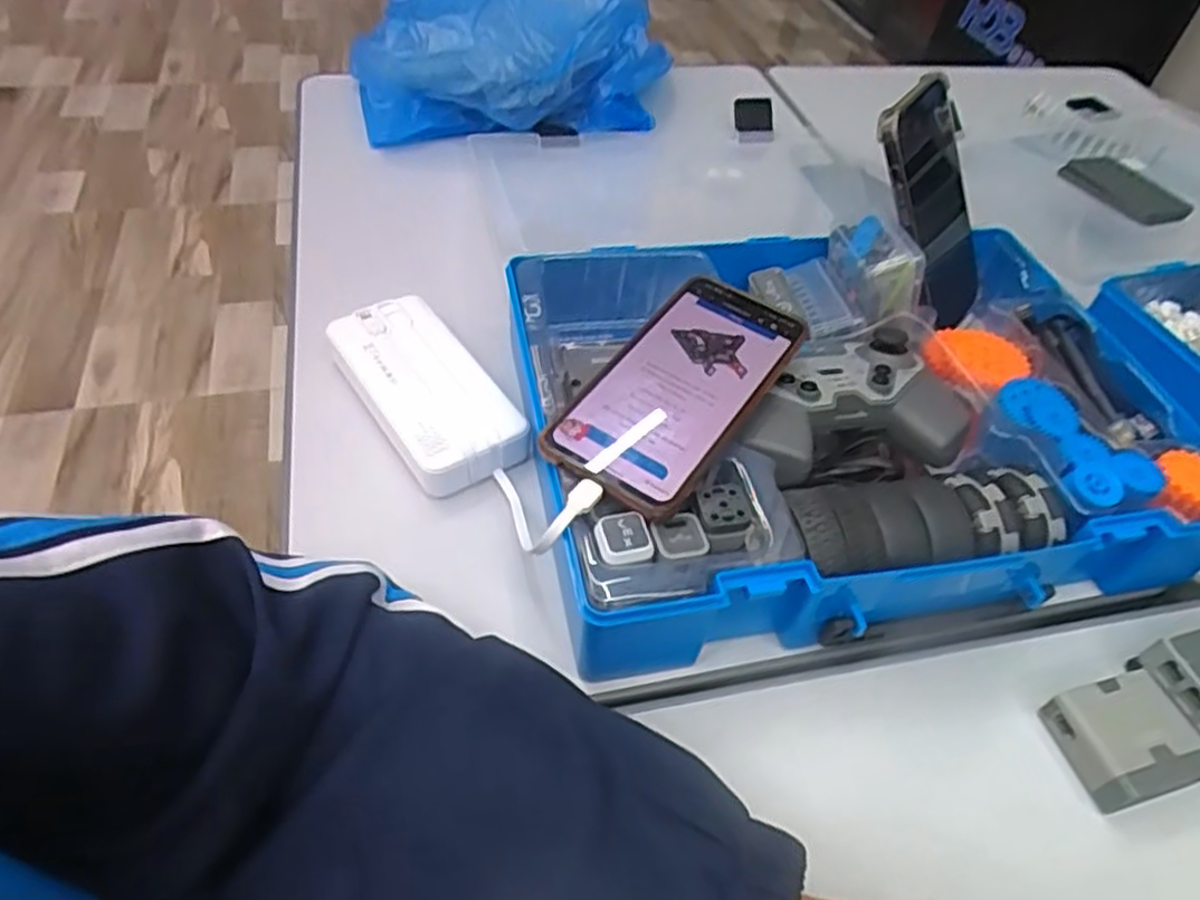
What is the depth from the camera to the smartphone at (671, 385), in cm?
39.6
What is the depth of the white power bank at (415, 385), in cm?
46.1
